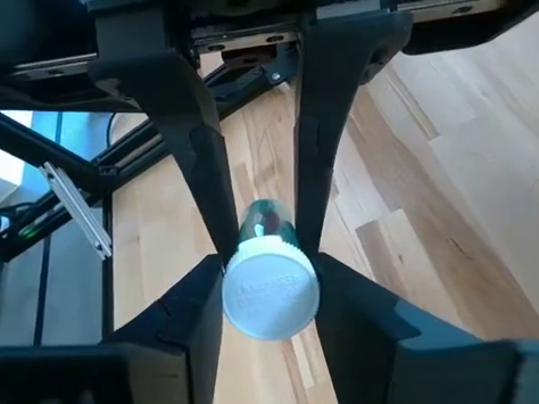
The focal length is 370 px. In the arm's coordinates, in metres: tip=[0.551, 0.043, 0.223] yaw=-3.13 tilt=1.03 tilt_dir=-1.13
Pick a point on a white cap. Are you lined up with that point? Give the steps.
White cap: pixel (271, 294)
Going straight down, the gripper lands at: (271, 267)
Offset right in the image ≈ 0.005 m
Offset up in the image ≈ -0.012 m
Image right, in the arm's axes = (cos(yaw), sin(yaw)) = (cos(-3.13), sin(-3.13)) = (-1.000, -0.012)
Image up, in the arm's axes = (-sin(yaw), cos(yaw)) = (0.012, -1.000)
Move = offset right × image right + offset up × image up = 0.005 × (-1.000, -0.012) + (-0.012) × (0.012, -1.000) = (-0.005, 0.012) m
Target = tip + move = (0.551, 0.043) + (-0.005, 0.012) = (0.546, 0.055) m
Length of the move = √((-0.005)² + 0.012²) = 0.013 m
Lined up (within 0.02 m)? 0.013 < 0.02, so yes
